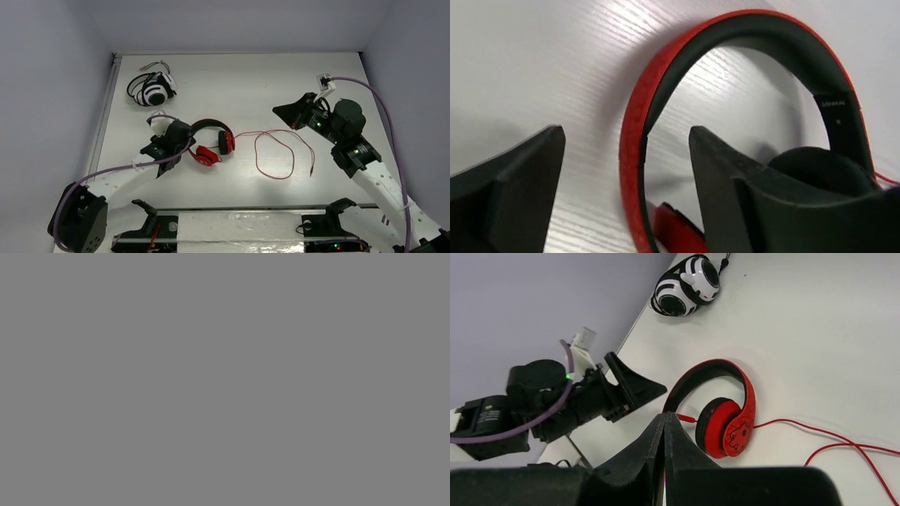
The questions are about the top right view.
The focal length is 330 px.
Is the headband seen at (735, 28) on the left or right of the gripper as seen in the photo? Pretty sure it's right.
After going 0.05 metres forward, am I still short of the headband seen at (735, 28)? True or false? true
